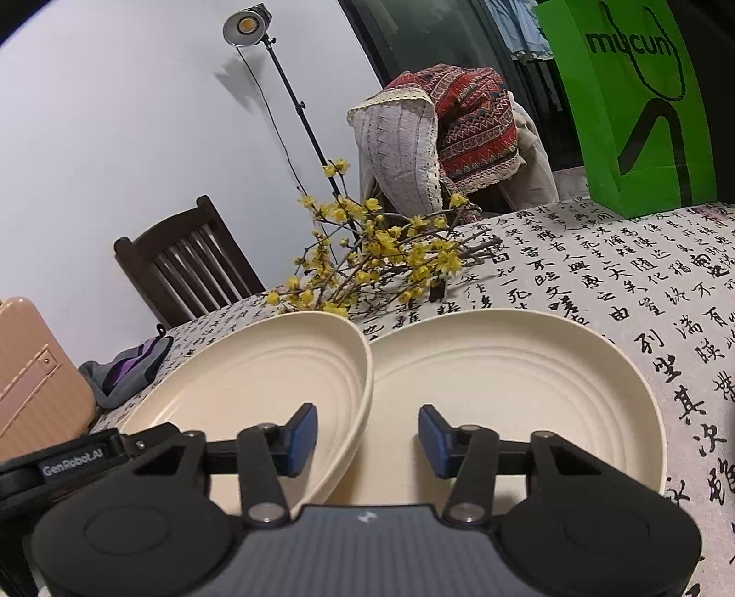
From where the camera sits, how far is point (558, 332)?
171 mm

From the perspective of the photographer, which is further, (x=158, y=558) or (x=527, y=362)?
(x=527, y=362)

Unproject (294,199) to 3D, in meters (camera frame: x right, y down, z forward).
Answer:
(-0.384, -0.678, 1.631)

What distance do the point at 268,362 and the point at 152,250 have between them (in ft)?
2.398

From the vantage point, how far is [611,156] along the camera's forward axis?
268 mm

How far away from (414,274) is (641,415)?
0.739 ft

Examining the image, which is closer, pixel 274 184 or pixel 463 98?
pixel 463 98

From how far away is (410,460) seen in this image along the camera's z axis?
6.75 inches

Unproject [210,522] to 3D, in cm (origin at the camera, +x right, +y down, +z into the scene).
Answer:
(-2.8, 3.4, 4.9)

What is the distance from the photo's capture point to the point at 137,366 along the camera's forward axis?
464 millimetres

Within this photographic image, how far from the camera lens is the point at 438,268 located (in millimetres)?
289

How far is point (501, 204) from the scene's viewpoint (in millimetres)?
936

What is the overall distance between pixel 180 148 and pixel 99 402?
36.07 inches

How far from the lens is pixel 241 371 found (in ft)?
0.749

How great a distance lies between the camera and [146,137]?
2.477 feet

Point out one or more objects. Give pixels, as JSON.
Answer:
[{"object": "lamp", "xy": [243, 29]}, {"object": "green bag", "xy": [630, 106]}]

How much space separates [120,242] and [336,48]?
1398mm
